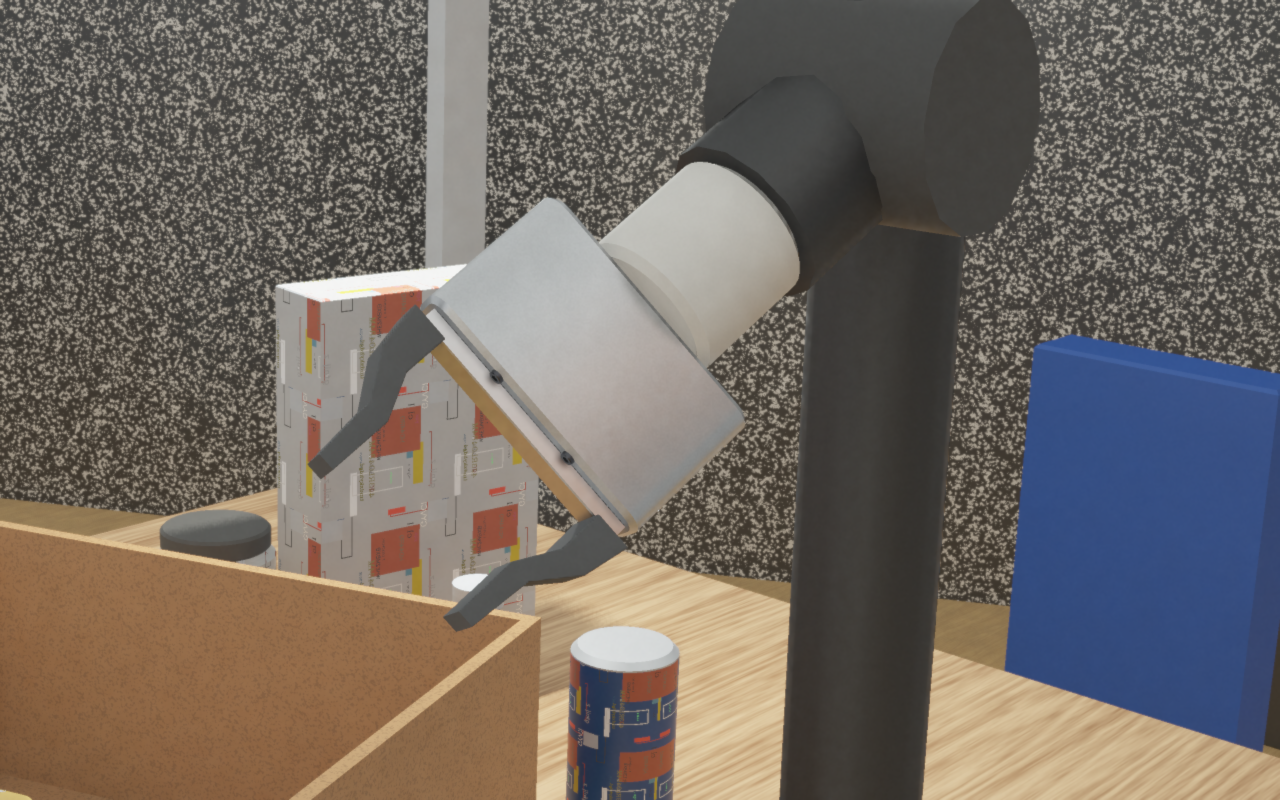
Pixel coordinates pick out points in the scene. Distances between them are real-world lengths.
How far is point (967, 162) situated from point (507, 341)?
6.76 inches

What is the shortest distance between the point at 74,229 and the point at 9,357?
0.35 meters

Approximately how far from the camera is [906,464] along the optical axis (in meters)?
0.80

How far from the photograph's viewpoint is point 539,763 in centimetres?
129.5

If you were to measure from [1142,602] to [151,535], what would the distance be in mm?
1000

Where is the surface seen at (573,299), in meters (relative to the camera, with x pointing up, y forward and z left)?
(0.032, 0.623, 0.021)

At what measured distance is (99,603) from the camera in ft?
3.88

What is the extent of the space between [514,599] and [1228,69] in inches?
108.42

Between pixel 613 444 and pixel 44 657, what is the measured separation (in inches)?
27.81

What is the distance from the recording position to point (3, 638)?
121.7 centimetres

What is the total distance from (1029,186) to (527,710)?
9.668ft

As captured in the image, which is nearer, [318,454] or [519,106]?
[318,454]

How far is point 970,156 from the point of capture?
26.09 inches

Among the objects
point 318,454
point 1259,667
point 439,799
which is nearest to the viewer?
point 318,454

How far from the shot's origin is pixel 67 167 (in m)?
4.26

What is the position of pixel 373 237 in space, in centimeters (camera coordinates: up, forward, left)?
(34.6, 415.6, 56.7)

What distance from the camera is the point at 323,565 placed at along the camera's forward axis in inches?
49.35

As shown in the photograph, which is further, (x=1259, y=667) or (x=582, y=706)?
(x=1259, y=667)

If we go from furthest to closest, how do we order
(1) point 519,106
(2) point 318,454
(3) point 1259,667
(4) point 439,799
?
(1) point 519,106
(3) point 1259,667
(4) point 439,799
(2) point 318,454

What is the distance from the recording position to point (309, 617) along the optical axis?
1130mm

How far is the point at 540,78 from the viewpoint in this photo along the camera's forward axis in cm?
399.9

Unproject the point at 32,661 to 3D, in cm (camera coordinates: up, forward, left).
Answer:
(-16.2, 121.3, 37.7)
